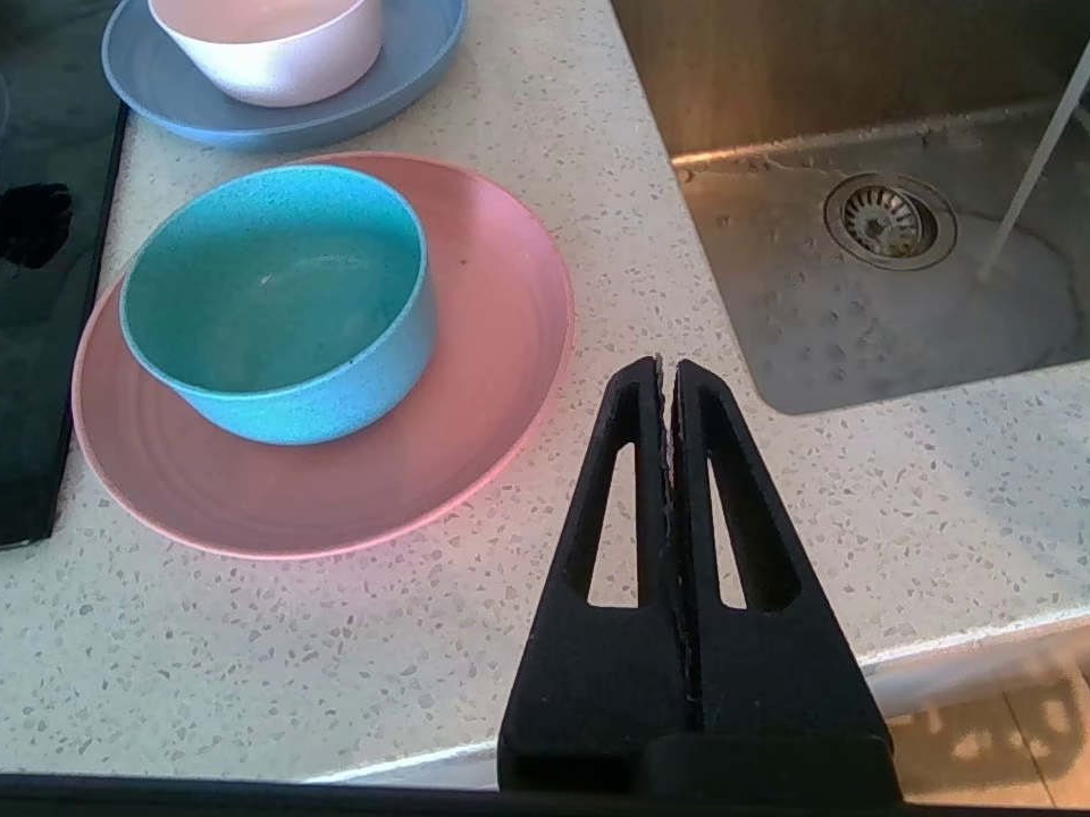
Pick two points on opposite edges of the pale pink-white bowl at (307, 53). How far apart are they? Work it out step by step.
True span ≈ 9.6 cm
Opposite edges: (186, 53), (378, 53)
Span in the image = 378 - 186 = 192 px
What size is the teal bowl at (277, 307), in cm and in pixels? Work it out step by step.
True span ≈ 11.5 cm
Opposite edges: (123, 331), (431, 285)
Span in the image = √((431 - 123)² + (331 - 285)²) = 311 px
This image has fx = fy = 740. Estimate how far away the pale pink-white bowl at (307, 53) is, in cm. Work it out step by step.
Distance from the camera = focal length × true span / span in the image = 740 × 9.6 / 192 = 37.0 cm
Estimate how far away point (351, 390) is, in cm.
26.4
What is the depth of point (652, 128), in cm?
40.5
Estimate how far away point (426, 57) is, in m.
0.416
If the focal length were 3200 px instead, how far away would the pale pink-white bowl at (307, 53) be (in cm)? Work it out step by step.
Distance from the camera = focal length × true span / span in the image = 3200 × 9.6 / 192 = 160.0 cm
